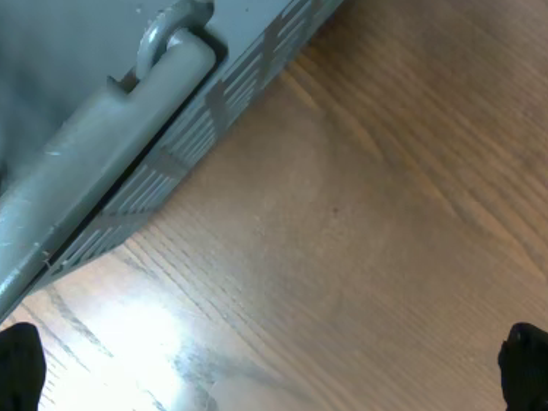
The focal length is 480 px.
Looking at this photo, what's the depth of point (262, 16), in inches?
4.4 in from the camera.
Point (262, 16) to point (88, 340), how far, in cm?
About 32.8 cm.
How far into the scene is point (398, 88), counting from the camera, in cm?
I'd estimate 38.6 cm.
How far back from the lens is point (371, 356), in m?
Close to 0.374 m.
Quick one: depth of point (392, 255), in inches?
Depth: 14.9 in.
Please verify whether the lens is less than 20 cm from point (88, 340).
Nope.
